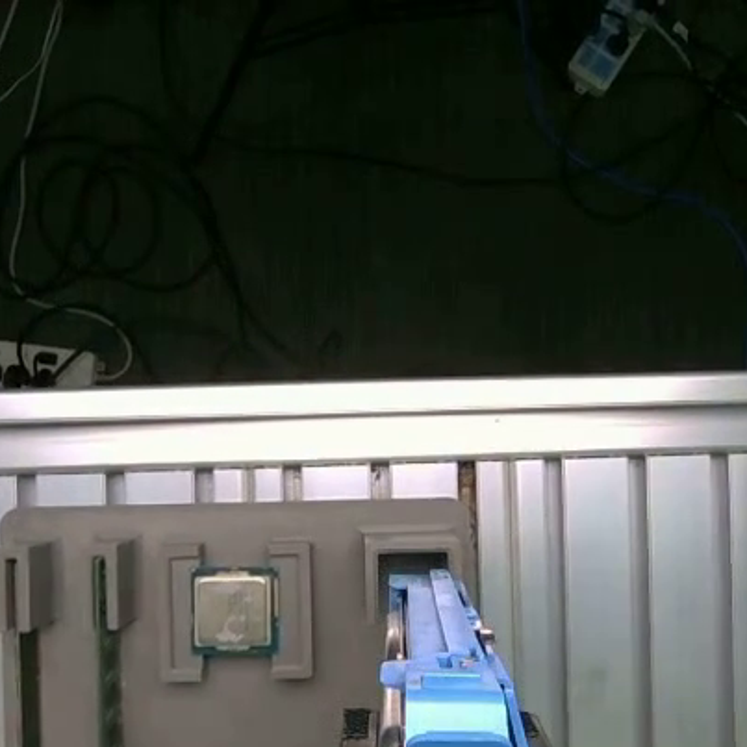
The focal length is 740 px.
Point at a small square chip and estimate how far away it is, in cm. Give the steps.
Pixel: (234, 603)
Opposite edges: (234, 569), (234, 653)
Size in pixels = 653 − 569 = 84 px
Actual size ≈ 3.6 cm
Distance from the camera = focal length × actual size / size in pixels = 740 × 3.6 / 84 = 31.7 cm
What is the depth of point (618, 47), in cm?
115.9
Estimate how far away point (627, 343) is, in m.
1.184
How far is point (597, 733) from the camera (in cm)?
33.7
